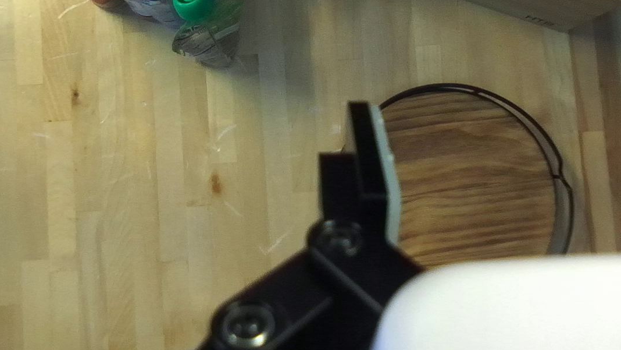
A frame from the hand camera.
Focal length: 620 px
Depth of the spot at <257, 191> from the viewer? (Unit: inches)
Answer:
It's roughly 25.3 in from the lens.
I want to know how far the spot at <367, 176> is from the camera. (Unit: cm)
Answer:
11.6 cm from the camera.
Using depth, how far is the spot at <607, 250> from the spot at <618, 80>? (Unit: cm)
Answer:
~18.2 cm
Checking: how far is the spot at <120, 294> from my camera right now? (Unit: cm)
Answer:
Somewhere near 63.8 cm.
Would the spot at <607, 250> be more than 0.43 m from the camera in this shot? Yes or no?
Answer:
yes
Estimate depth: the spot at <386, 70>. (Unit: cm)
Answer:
64.6 cm or so.
